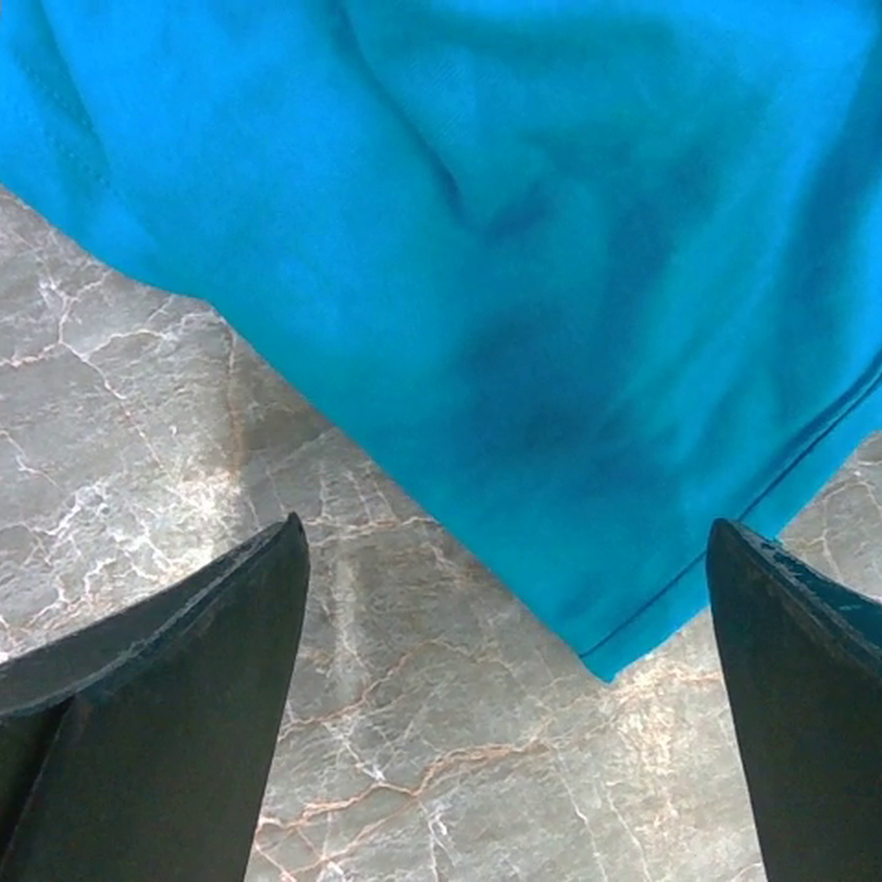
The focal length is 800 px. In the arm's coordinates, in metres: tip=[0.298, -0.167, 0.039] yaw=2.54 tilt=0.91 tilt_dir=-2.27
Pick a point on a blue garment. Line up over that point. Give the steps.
Blue garment: pixel (554, 276)
Going straight down, the gripper lands at: (495, 532)
Error right in the image ~ 0.012 m
Error up in the image ~ 0.055 m
Image right, in the arm's axes = (cos(yaw), sin(yaw)) = (cos(2.54), sin(2.54)) = (-0.824, 0.566)
Image up, in the arm's axes = (-sin(yaw), cos(yaw)) = (-0.566, -0.824)
Move = error right * image right + error up * image up = 0.012 * (-0.824, 0.566) + 0.055 * (-0.566, -0.824) = (-0.041, -0.039) m
New position = tip + move = (0.298, -0.167) + (-0.041, -0.039) = (0.257, -0.206) m
Length of the move = sqrt((-0.041)**2 + (-0.039)**2) = 0.057 m
Lined up before moving (within 0.02 m)? 0.057 >= 0.02, so no
